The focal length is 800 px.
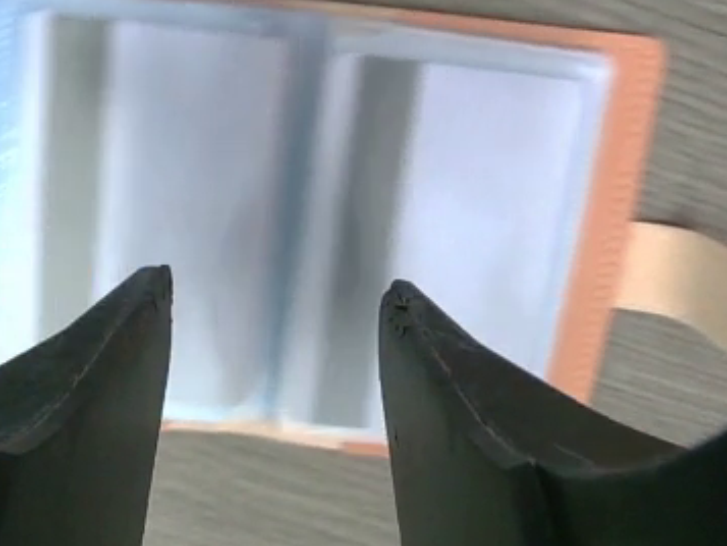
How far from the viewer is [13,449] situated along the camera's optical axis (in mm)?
69

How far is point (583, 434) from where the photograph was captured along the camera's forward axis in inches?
3.15

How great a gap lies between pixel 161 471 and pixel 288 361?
0.147 feet

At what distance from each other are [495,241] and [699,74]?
57 millimetres

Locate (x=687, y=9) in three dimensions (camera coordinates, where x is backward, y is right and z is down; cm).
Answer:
(-17.2, 6.9, -5.6)

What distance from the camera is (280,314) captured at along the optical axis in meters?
0.190

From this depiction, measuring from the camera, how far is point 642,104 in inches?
7.02

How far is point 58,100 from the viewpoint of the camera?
0.548 ft

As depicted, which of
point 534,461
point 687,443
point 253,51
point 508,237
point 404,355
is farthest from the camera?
point 687,443

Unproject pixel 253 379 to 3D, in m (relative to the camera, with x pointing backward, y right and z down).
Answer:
(-0.195, -0.027, 0.026)

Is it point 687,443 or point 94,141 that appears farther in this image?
point 687,443

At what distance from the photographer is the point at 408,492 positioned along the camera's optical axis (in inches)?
4.81

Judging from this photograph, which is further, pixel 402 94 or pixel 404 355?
pixel 402 94

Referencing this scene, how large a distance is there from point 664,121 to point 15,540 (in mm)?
159

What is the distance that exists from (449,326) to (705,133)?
0.322 ft

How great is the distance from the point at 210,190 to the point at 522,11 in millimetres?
78

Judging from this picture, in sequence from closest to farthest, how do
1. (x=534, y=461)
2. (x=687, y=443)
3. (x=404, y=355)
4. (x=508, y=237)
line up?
(x=534, y=461) < (x=404, y=355) < (x=508, y=237) < (x=687, y=443)

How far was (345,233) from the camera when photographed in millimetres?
184

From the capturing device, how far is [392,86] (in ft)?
0.566

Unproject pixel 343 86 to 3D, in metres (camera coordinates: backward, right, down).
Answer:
(-0.172, -0.005, -0.041)

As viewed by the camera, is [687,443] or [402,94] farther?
[687,443]

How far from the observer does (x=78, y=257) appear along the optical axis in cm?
18.0

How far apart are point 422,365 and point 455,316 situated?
87 millimetres
